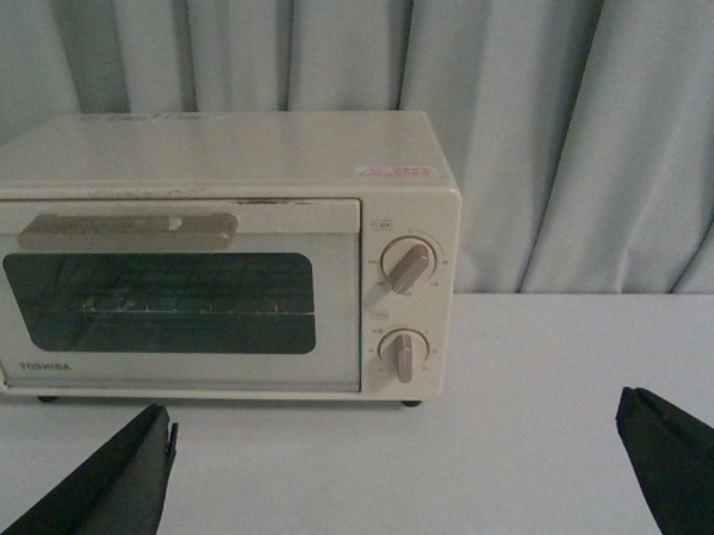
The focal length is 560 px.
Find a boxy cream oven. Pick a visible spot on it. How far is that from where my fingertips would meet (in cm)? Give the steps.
Where the fingertips would meet: at (371, 409), depth ≈ 10.0 cm
Boxy cream oven: at (296, 278), depth ≈ 39.2 cm
Forward = object depth - fingertip depth = 39.2 - 10.0 = 29.2 cm
Right of the fingertips ≈ -3.0 cm
Down from the fingertips ≈ -2.7 cm
Distance = √(forward² + right² + down²) = √(29.2² + (-3.0)² + (-2.7)²) = 29.5 cm
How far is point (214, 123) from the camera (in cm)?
49.6
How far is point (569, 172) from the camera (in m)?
0.54
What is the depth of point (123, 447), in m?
0.08
